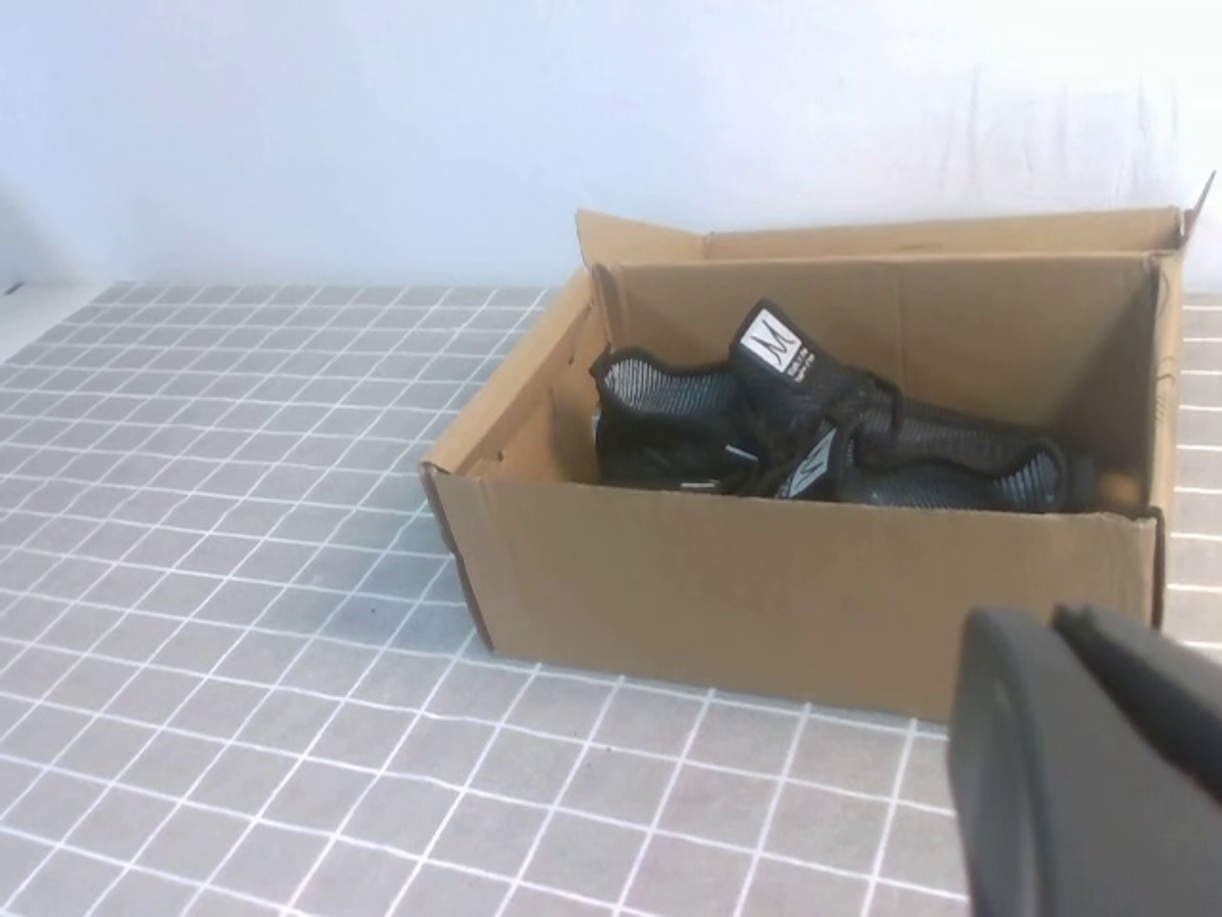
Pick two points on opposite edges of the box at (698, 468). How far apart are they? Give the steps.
Real size ≈ 32.1 cm
Edge pixels: (422, 471), (1173, 464)
Size in the image = √((1173 − 422)² + (471 − 464)²) = 751 px
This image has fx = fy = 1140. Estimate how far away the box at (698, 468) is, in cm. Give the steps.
Distance from the camera = focal length × real size ÷ size in the image = 1140 × 32.1 ÷ 751 = 48.7 cm
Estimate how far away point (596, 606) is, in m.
0.558
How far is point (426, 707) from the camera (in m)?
0.593
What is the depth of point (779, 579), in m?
0.498
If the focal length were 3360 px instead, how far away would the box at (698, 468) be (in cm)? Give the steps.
Distance from the camera = focal length × real size ÷ size in the image = 3360 × 32.1 ÷ 751 = 143.6 cm
